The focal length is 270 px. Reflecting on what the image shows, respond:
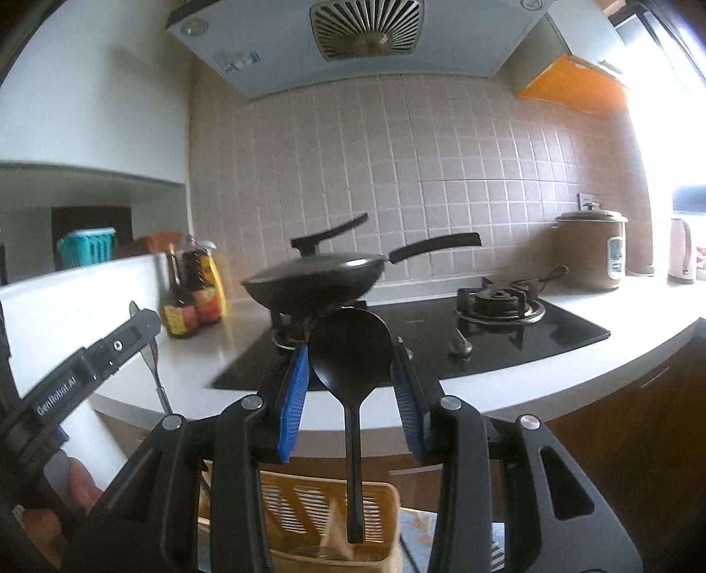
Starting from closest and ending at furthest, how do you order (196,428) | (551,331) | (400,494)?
1. (196,428)
2. (400,494)
3. (551,331)

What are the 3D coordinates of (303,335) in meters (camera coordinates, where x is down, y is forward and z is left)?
(0.096, 0.532, 0.096)

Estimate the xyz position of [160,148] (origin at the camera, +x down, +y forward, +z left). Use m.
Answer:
(-0.452, 0.632, 0.621)

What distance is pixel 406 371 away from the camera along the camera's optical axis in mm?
100

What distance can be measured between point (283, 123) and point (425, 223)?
56.8 cm

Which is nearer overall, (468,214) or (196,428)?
(196,428)

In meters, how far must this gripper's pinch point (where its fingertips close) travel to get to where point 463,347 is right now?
0.314

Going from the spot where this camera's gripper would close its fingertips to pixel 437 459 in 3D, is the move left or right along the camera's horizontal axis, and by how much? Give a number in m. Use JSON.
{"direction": "right", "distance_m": 0.024}

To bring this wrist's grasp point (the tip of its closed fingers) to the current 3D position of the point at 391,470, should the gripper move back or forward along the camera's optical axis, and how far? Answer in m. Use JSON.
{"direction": "forward", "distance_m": 0.162}

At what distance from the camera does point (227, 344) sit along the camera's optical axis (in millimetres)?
581

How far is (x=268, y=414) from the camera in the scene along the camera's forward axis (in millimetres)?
74

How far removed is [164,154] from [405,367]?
3.168 feet

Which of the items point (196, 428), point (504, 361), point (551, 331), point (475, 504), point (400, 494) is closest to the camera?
point (475, 504)

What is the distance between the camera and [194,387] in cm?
38.7

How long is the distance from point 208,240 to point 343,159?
21.10 inches

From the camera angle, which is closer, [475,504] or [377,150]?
[475,504]

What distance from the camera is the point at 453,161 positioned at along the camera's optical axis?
745 millimetres

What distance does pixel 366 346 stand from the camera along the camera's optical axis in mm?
119

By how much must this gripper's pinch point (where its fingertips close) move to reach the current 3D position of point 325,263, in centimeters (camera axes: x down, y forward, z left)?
(-7.7, 33.2, 4.6)

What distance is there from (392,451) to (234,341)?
46.0cm

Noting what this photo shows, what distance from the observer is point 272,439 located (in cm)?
6.4

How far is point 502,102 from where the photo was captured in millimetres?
678

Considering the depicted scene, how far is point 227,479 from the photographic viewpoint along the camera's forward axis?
0.048m

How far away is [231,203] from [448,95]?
81.6 centimetres

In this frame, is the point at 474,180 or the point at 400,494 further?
the point at 474,180

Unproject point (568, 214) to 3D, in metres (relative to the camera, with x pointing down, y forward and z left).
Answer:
(-0.223, 0.617, -0.669)

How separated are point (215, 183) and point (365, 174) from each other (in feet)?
1.691
